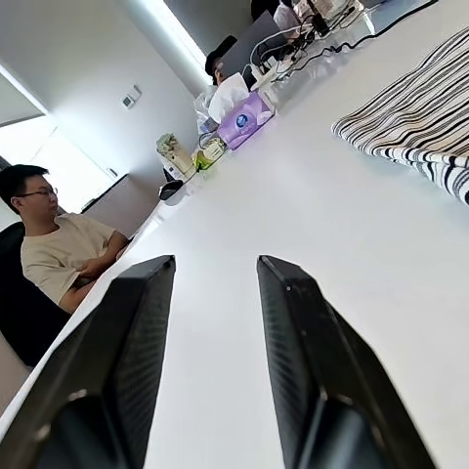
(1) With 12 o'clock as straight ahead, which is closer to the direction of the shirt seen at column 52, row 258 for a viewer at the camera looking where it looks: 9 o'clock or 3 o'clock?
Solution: 9 o'clock
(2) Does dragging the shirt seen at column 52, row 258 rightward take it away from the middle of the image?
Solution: no
